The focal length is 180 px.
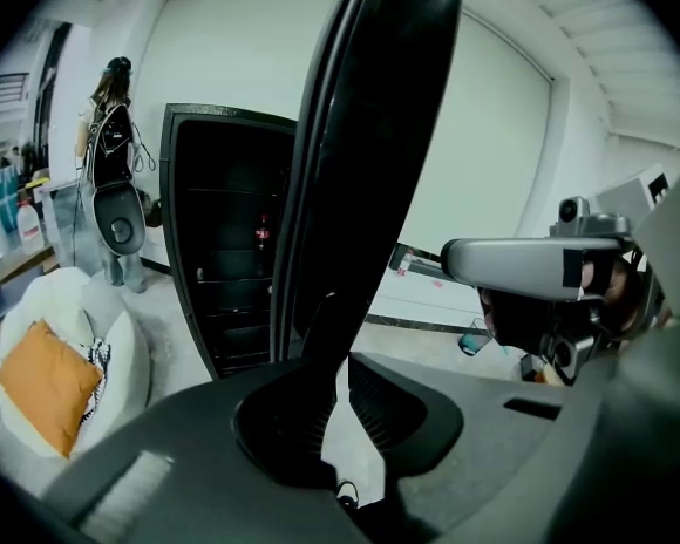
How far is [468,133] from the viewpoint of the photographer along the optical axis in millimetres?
807

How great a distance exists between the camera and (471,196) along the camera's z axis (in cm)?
100.1

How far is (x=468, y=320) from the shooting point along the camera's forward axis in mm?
1313

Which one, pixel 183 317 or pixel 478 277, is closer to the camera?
pixel 478 277

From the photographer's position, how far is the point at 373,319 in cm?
133.0

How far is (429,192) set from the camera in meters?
1.022

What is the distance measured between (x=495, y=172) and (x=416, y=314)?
3.965 feet

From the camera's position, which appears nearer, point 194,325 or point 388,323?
point 194,325

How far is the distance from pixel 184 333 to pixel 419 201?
168.8 cm

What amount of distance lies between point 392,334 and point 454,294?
2.059 feet

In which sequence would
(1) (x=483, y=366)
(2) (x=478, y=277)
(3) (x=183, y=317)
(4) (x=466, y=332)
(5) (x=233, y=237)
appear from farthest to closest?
(4) (x=466, y=332)
(1) (x=483, y=366)
(3) (x=183, y=317)
(5) (x=233, y=237)
(2) (x=478, y=277)

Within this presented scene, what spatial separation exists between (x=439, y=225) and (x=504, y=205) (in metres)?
0.596

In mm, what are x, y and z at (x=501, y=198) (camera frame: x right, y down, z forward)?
(1199, -540, 978)

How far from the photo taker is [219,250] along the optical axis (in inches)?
24.90

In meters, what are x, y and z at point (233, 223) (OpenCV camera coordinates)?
(-0.404, -0.183, 0.603)

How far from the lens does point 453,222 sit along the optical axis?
1098mm

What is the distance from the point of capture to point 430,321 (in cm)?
131.2
